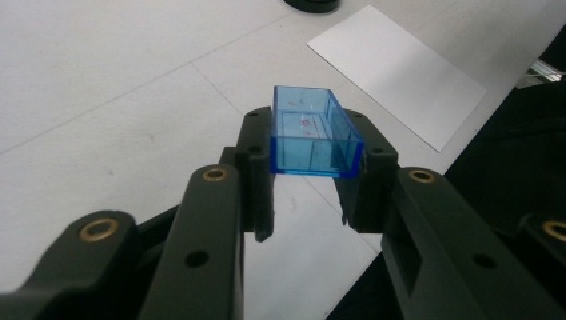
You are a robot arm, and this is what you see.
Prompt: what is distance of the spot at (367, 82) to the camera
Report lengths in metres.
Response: I'd say 0.255 metres.

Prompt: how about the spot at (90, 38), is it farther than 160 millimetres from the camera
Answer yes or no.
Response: Yes.

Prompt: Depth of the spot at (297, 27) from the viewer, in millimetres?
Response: It's about 274 millimetres away.

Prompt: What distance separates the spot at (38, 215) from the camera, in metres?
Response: Somewhere near 0.160 metres.

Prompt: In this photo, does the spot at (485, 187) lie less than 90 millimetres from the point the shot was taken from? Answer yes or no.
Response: No.

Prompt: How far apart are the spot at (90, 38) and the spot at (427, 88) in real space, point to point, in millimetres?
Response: Around 289 millimetres, point to point.

